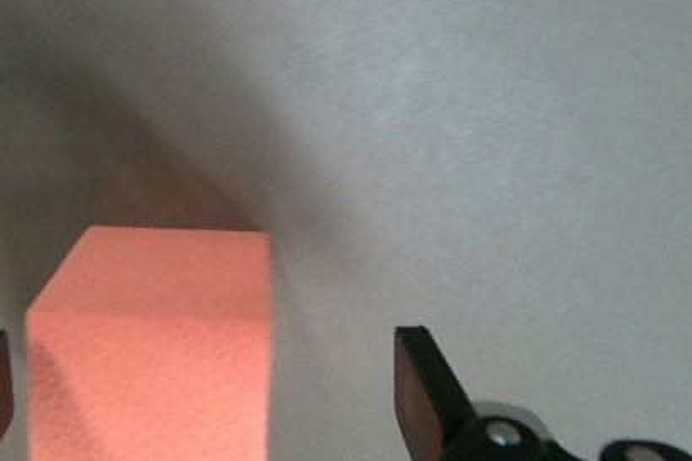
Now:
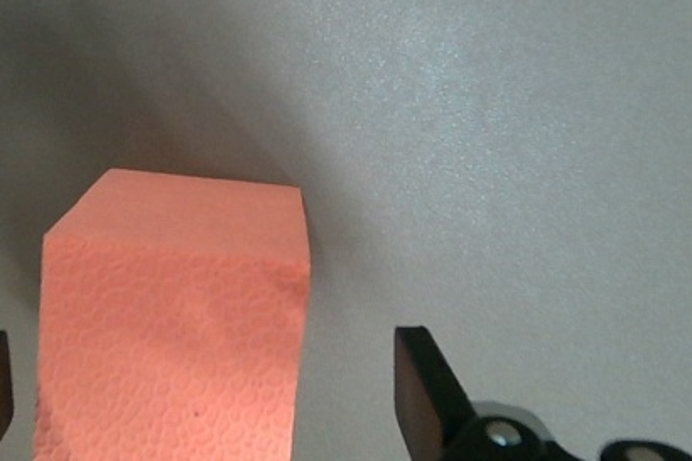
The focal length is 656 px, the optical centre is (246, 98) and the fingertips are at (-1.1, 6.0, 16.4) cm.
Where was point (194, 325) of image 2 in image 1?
[168, 384]
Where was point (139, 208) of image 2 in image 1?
[116, 272]
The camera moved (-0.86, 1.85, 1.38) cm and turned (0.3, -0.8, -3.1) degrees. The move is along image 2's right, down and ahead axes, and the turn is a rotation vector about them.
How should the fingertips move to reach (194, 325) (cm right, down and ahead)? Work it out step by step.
Match in image 1: (168, 384)
Lens distortion: small
With the camera's turn undone = (168, 384) rotated by (-0.3, 0.8, 3.1) degrees = (162, 383)
Disparity in y = 383 - 325 = 58 px
Pixels from centre = 383 - 98 = 285 px
Depth = (focal length × move down - pixels from centre × move ahead) / disparity = (656 × 1.85 - 285 × 1.38) / 58 = (1213.6 - 393.3) / 58 = 820.3 / 58 = 14.1 cm
Right of the camera = (x - centre x) × depth / focal length = (194 - 246) × 14.1 / 656 = -1.1 cm
Down from the camera = (y - centre y) × depth / focal length = (325 - 98) × 14.1 / 656 = 4.9 cm
Offset = (right, down, depth) - fingertips = (-1.1, 4.9, 14.1) - (-1.1, 6.0, 16.4) = (0.0, -1.1, -2.3) cm
Is that point where the fingertips would close? maybe
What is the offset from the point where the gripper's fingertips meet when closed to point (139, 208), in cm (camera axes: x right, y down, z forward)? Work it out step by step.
Match in image 1: (116, 272)
Lens distortion: small
With the camera's turn undone = (116, 272) rotated by (-0.3, 0.8, 3.1) degrees = (116, 268)
Disparity in y = 268 - 208 = 60 px
Pixels from centre = 268 - 98 = 170 px
Depth = (focal length × move down - pixels from centre × move ahead) / disparity = (656 × 1.85 - 170 × 1.38) / 60 = (1213.6 - 234.6) / 60 = 979 / 60 = 16.3 cm
Right of the camera = (x - centre x) × depth / focal length = (139 - 246) × 16.3 / 656 = -2.7 cm
Down from the camera = (y - centre y) × depth / focal length = (208 - 98) × 16.3 / 656 = 2.7 cm
Offset = (right, down, depth) - fingertips = (-2.7, 2.7, 16.3) - (-1.1, 6.0, 16.4) = (-1.6, -3.3, -0.1) cm
Is that point where the fingertips would close? no
